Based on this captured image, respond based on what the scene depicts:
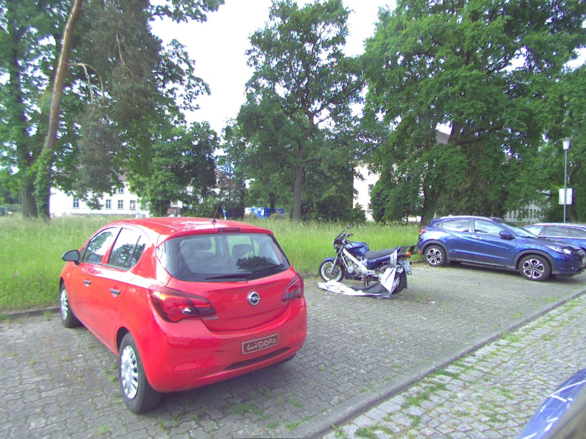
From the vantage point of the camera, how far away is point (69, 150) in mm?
22391

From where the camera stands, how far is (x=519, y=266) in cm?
1010

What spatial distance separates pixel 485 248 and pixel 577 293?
2.63 metres

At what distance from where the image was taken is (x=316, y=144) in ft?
87.2

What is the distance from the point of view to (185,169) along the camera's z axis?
55.5 metres

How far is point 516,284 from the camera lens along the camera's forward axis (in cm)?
883

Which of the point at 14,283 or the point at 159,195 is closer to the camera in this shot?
the point at 14,283

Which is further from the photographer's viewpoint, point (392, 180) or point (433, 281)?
point (392, 180)

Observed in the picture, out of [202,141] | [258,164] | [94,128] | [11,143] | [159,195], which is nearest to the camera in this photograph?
[94,128]

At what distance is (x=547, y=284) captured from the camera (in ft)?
29.8

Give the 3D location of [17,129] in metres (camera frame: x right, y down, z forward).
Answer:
(-16.29, -5.13, 20.42)

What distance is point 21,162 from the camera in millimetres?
23020

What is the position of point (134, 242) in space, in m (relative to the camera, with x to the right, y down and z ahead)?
(-1.48, 0.21, 3.29)

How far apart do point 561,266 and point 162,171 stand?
147 ft

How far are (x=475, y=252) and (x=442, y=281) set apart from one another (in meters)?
2.63

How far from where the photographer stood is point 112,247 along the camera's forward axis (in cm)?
356

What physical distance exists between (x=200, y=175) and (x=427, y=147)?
28712mm

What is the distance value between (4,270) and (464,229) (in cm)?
1111

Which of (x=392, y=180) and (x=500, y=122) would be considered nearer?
(x=500, y=122)

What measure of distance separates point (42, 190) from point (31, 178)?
3844mm

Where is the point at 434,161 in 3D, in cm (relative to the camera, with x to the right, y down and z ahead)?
(1106, -438, 2934)

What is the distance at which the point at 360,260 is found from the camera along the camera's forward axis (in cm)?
755

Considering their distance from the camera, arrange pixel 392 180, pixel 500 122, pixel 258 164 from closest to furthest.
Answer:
pixel 258 164, pixel 500 122, pixel 392 180
